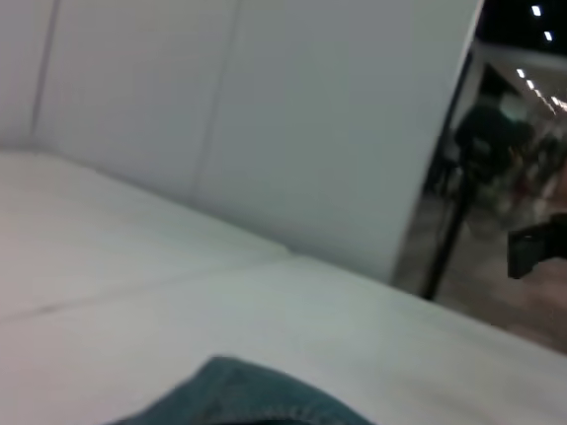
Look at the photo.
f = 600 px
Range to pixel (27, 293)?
55.8 centimetres
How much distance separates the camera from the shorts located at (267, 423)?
37.6 centimetres
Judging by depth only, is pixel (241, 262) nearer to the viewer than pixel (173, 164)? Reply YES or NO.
YES
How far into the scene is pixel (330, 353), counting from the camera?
58.9 centimetres
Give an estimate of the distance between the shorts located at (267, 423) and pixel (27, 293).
29.6 centimetres
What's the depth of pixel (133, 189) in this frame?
111.0 centimetres
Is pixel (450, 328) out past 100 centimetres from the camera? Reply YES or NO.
NO
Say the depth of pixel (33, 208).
83.4 centimetres
